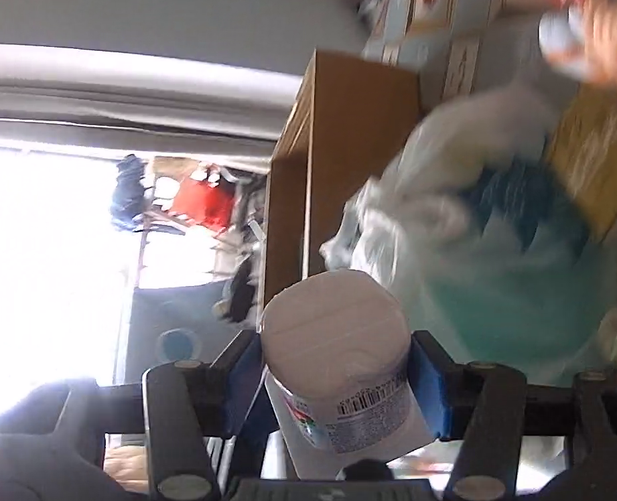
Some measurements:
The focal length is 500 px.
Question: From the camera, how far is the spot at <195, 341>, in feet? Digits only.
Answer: 9.8

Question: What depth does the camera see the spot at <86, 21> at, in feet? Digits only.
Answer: 5.8

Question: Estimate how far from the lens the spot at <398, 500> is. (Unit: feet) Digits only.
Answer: 0.2

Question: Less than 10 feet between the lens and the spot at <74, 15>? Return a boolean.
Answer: True

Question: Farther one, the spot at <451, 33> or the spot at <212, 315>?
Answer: spot at <212, 315>

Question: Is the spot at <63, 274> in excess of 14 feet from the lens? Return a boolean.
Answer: False

